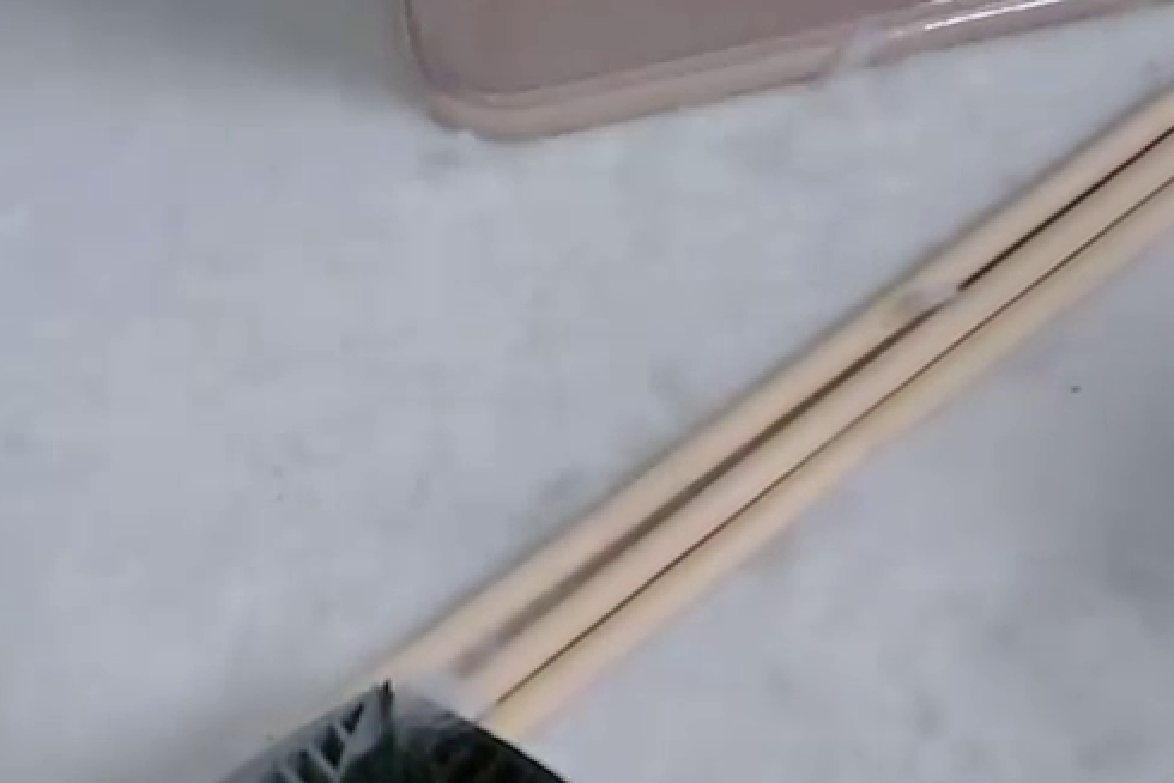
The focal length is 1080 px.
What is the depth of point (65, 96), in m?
0.189
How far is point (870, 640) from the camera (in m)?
0.141
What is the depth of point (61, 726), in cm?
15.0
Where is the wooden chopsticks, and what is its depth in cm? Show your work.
Position in the image: (815, 403)
Edge pixels: (786, 365), (857, 461)
Span in pixels = √((857 − 786)² + (461 − 365)²) = 119 px
Physical span ≈ 1.7 cm
Distance from the camera = focal length × physical span ÷ span in pixels = 1080 × 1.7 ÷ 119 = 15.4 cm
